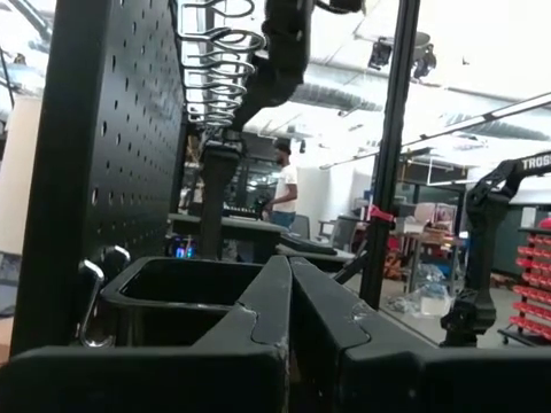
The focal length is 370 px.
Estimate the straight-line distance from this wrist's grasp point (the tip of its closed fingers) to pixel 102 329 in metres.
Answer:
0.085

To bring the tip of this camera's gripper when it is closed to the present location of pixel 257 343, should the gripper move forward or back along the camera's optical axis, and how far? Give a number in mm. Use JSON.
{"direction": "back", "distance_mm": 52}

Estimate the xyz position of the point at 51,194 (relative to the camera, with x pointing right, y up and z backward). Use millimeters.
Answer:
(-81, 4, -129)

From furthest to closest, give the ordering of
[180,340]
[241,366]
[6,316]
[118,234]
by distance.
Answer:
[6,316] > [118,234] > [180,340] > [241,366]

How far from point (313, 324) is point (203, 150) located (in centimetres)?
69.1

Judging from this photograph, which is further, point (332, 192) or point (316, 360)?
point (332, 192)

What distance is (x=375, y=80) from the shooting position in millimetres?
4577

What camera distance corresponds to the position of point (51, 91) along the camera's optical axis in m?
0.128

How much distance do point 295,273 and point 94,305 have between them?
0.309ft

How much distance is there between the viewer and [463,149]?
5.111 meters

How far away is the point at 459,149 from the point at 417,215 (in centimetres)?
103.7

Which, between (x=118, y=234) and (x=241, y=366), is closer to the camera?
(x=241, y=366)

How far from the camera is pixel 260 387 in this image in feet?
0.113

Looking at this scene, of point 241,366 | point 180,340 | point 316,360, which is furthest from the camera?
point 180,340

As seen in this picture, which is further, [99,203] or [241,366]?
[99,203]

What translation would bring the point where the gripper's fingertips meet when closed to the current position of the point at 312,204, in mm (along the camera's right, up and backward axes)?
(483, 41, -4866)

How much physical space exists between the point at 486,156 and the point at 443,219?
100.1cm

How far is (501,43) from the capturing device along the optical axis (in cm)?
357.1

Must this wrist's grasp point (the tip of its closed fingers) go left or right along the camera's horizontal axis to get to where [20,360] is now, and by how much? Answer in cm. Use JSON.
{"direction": "left", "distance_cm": 2.7}

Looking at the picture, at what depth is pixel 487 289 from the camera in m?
0.854

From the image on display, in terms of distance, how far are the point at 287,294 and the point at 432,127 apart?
519.4 centimetres

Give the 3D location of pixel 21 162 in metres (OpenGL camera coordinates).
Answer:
(-0.411, 0.071, -0.576)

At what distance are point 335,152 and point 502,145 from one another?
7.173 ft

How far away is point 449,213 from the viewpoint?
5.395m

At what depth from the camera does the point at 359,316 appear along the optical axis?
69 mm

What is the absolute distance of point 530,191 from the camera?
531.0cm

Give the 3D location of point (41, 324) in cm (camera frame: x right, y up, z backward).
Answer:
(-8.5, -4.3, -12.9)
